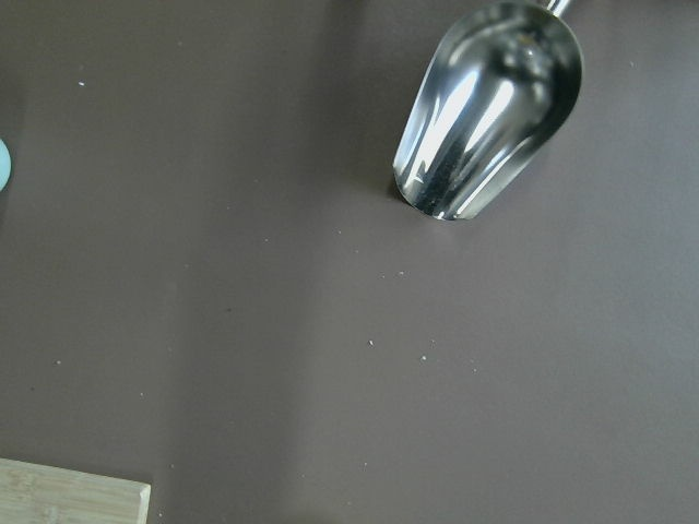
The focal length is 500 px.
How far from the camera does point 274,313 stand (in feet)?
1.206

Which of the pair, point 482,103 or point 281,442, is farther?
point 281,442

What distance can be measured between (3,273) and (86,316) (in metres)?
0.070

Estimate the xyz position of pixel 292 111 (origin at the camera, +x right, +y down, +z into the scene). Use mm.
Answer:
(-43, -109, 369)

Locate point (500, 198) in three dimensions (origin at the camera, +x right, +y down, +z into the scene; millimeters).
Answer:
(108, -45, 364)

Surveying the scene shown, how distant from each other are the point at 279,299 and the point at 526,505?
9.10 inches

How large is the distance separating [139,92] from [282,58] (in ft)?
0.357

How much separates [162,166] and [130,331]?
4.86 inches

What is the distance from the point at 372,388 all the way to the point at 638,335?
0.193 meters

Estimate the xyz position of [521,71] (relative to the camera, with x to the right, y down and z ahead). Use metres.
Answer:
(0.115, -0.128, 0.341)

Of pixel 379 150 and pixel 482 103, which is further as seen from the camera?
pixel 379 150

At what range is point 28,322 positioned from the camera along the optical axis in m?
0.373

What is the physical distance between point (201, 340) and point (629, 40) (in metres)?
0.378

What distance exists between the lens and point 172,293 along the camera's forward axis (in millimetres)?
370

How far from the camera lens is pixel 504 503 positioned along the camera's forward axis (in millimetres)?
361

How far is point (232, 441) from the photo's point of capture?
0.367 meters

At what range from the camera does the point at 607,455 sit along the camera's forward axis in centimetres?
35.9

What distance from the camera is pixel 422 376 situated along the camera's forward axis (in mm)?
364

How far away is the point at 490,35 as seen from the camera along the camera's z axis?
0.337 meters

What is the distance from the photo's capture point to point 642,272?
1.182ft
